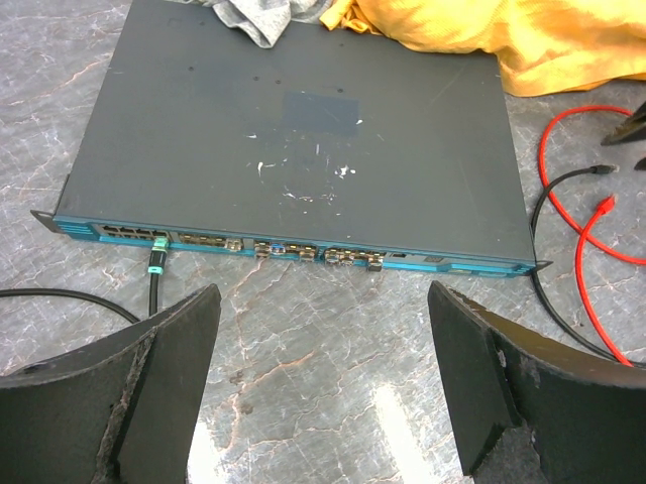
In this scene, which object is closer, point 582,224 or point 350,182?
point 350,182

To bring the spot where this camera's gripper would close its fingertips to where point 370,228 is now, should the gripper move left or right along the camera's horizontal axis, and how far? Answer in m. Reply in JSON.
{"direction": "right", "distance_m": 0.041}

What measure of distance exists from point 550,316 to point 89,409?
44.1cm

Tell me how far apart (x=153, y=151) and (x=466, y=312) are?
1.129ft

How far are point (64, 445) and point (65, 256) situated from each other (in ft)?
1.173

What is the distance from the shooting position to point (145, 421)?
0.290 feet

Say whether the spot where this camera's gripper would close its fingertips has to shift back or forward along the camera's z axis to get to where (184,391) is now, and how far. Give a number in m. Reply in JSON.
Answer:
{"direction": "back", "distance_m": 0.038}

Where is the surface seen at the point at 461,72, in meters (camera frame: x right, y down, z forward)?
(0.160, -0.207, 0.472)

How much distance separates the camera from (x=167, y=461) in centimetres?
9.9

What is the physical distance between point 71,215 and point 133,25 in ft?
0.763

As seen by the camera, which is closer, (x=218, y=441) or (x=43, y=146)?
(x=218, y=441)

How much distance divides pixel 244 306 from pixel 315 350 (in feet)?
0.252

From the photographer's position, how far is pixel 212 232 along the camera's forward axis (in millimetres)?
345

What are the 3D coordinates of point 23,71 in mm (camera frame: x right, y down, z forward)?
(-336, -190, 430)

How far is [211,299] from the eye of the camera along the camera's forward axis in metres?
0.138

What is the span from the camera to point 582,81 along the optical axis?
54.0 cm

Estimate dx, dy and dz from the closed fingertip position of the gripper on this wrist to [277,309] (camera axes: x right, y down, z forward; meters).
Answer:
(-0.047, 0.043, 0.220)

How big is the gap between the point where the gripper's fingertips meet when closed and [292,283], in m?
0.236

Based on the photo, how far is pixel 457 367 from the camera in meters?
0.115

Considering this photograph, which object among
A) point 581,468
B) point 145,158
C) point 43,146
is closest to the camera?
point 581,468

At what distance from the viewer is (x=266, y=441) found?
0.324 metres

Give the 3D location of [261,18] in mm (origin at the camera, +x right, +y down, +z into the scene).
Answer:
(-73, -245, 427)

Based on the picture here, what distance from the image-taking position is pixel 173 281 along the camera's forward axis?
1.195 ft

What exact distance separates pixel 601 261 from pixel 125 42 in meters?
0.577

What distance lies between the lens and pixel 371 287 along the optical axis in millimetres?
392

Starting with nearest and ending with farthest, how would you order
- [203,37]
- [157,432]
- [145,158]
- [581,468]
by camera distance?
[581,468] < [157,432] < [145,158] < [203,37]

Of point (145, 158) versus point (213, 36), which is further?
point (213, 36)
